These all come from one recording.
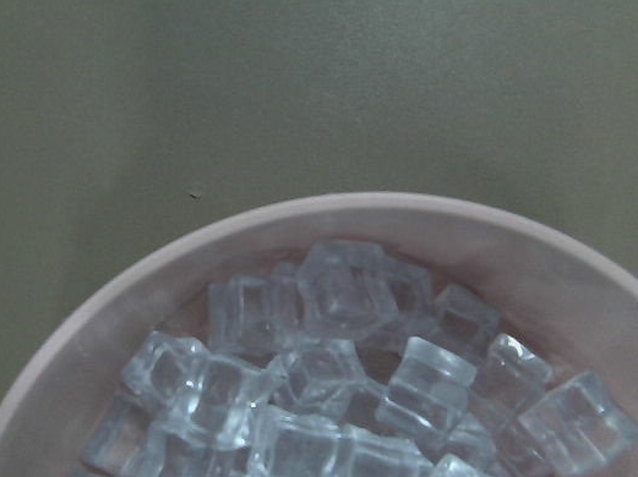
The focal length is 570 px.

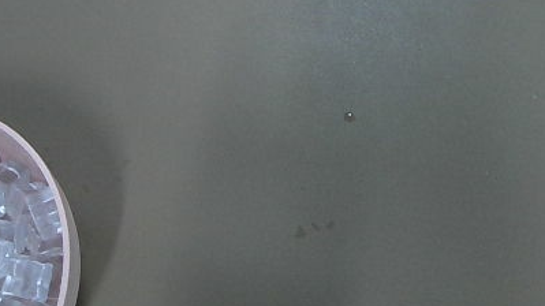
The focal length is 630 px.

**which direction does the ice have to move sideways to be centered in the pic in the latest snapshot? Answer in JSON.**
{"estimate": "right"}

